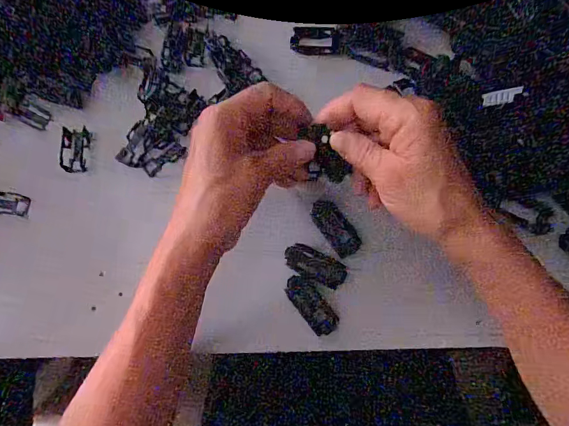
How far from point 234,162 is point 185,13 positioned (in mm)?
213

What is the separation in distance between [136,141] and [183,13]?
135 millimetres

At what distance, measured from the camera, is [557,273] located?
311mm

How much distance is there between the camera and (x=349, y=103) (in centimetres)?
24.8

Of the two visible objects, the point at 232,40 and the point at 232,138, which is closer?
the point at 232,138

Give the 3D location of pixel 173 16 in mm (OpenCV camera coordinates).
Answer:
(-105, -187, 364)

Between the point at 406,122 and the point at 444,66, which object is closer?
the point at 406,122

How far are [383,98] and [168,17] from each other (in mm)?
242

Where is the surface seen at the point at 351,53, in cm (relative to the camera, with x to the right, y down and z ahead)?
(6.3, -15.0, 36.1)

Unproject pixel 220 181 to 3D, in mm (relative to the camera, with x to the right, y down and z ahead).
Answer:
(-39, -19, 233)

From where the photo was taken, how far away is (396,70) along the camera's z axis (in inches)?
13.90

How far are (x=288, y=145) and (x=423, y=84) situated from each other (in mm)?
164

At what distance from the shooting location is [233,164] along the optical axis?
238 mm

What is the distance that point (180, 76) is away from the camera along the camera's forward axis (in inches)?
13.92

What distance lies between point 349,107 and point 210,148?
93 millimetres

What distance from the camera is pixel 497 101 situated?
1.034 ft

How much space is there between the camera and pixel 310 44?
1.193 ft

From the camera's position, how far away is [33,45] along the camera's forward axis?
1.171ft

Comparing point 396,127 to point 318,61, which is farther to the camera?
point 318,61

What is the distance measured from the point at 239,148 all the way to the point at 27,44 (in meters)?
0.266

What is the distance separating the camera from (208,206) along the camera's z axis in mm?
232
